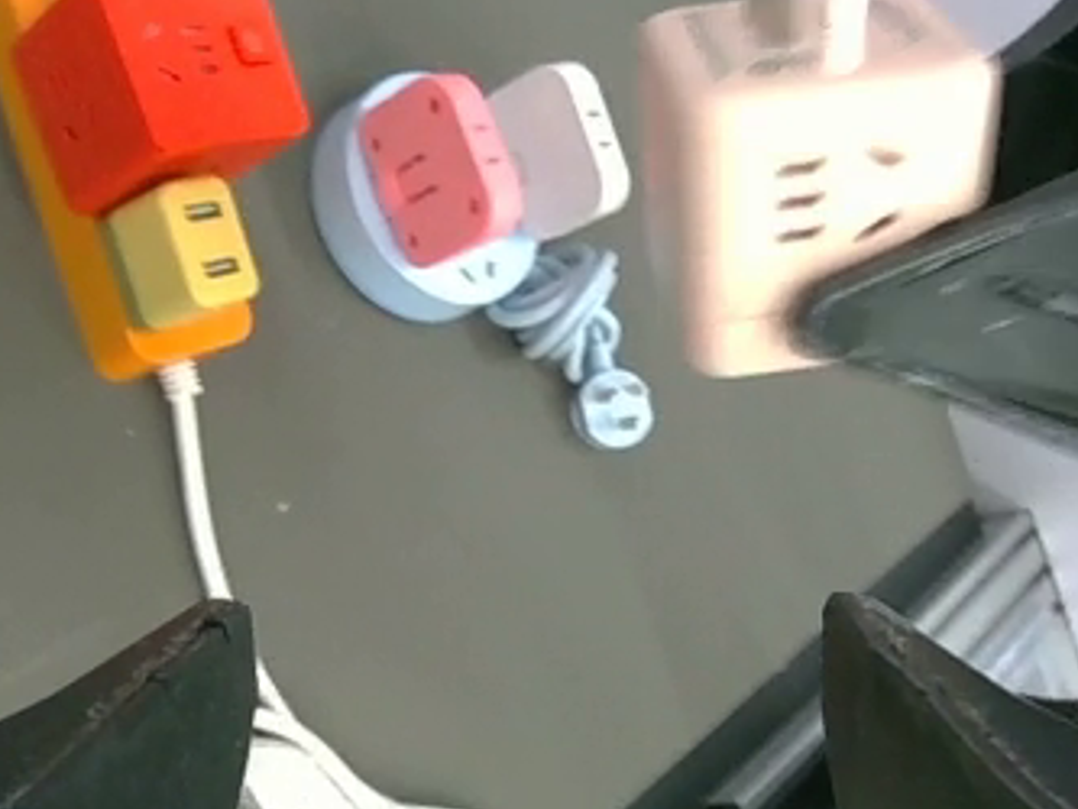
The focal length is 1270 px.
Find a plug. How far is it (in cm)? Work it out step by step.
Location: (820, 124)
Endpoints: (655, 260), (938, 13)
Size in pixels = √((938 - 655)² + (260 - 13)²) = 376 px
Actual size ≈ 6.9 cm
Distance = focal length · actual size / size in pixels = 1270 · 6.9 / 376 = 23.3 cm
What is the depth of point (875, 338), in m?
0.231
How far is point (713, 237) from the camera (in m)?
0.229
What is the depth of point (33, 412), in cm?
42.1
